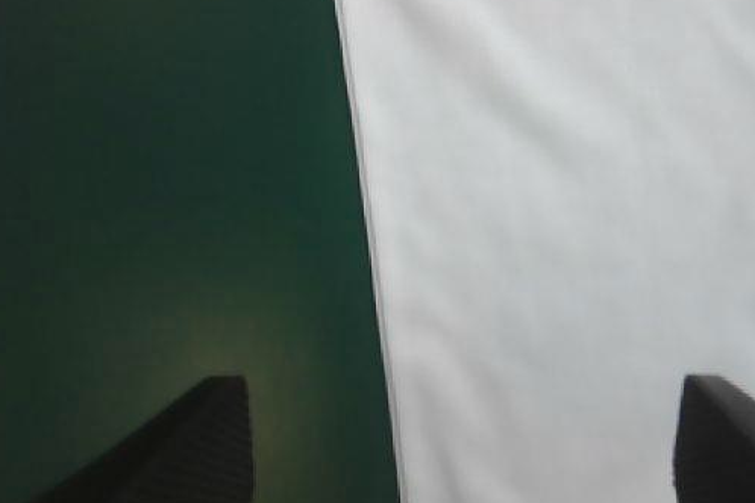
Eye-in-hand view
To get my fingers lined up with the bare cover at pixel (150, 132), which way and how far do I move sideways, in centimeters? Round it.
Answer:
10 cm left
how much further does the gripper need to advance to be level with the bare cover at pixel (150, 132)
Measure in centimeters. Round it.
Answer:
14 cm
